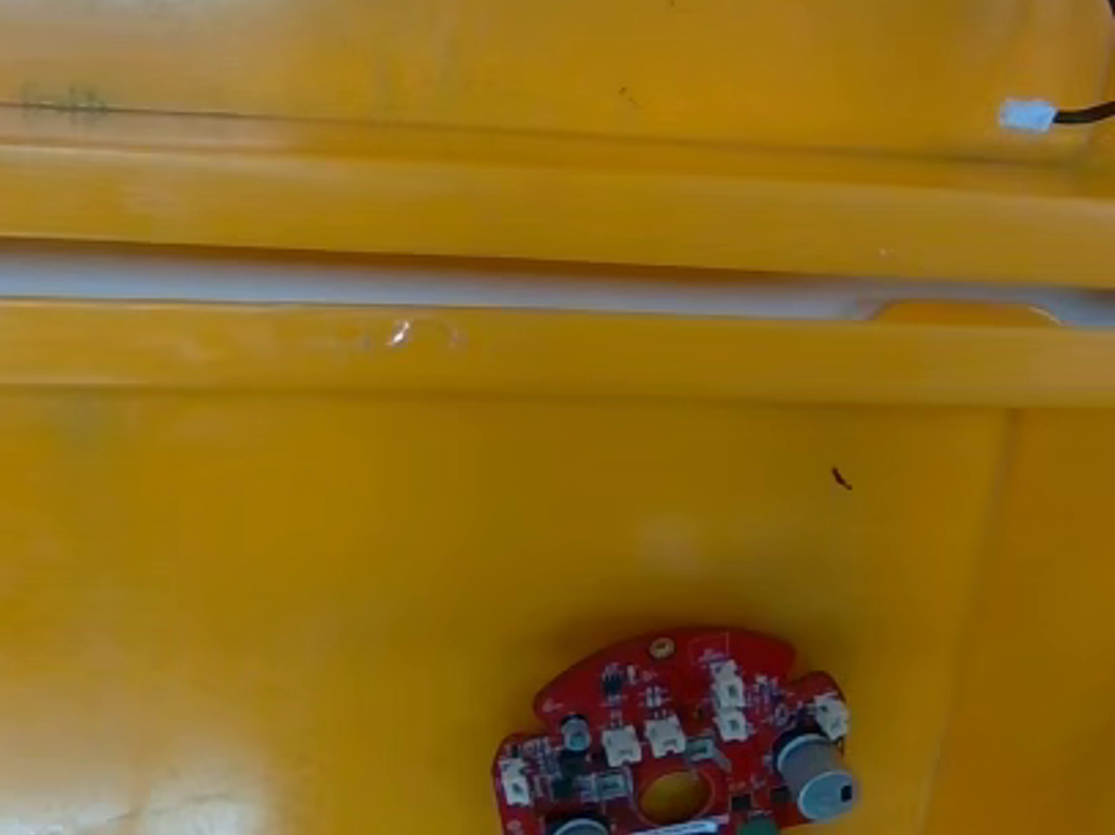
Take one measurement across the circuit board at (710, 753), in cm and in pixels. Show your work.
Real size ≈ 9.0 cm
Edge pixels: (495, 797), (847, 726)
Size in the image = √((847 - 495)² + (797 - 726)²) = 359 px
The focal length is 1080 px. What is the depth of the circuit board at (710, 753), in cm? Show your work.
Distance from the camera = focal length × real size / size in the image = 1080 × 9.0 / 359 = 27.1 cm
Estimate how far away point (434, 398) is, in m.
0.25
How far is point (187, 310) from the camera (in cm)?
17.6
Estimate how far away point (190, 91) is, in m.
0.23
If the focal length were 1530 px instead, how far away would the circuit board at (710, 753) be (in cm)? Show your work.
Distance from the camera = focal length × real size / size in the image = 1530 × 9.0 / 359 = 38.4 cm
